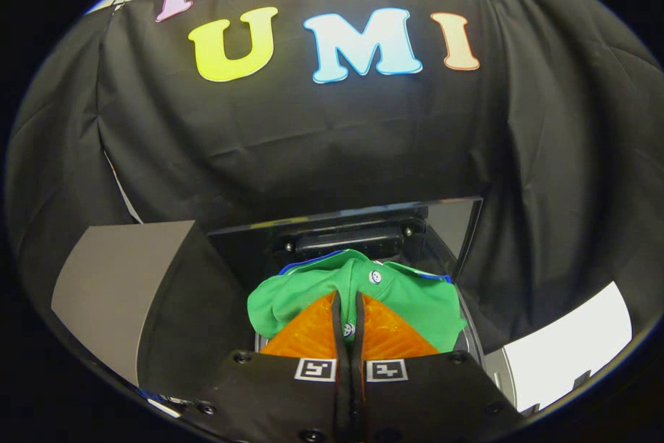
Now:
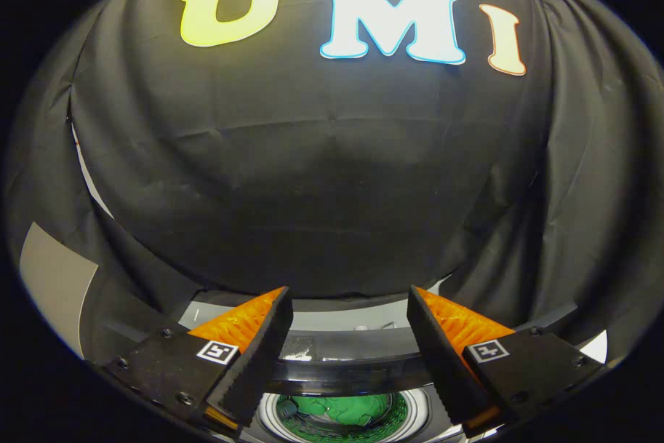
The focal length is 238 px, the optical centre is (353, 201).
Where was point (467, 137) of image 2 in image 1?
[439, 128]
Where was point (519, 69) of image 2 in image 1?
[473, 64]
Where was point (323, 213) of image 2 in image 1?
[335, 203]
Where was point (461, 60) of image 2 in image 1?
[419, 68]
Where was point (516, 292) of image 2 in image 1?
[516, 257]
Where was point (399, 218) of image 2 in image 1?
[398, 201]
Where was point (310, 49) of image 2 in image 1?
[305, 77]
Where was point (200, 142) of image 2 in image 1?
[230, 157]
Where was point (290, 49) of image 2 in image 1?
[290, 78]
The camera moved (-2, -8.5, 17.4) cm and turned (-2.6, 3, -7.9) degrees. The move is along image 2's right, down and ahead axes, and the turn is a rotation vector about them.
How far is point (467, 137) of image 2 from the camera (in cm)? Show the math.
Same point in image 1: (439, 128)
Lens distortion: too large to triangulate
Depth by eye ~ 61.4 cm
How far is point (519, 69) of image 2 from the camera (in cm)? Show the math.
Same point in image 1: (473, 64)
Lens distortion: too large to triangulate
Depth by eye ~ 48.2 cm
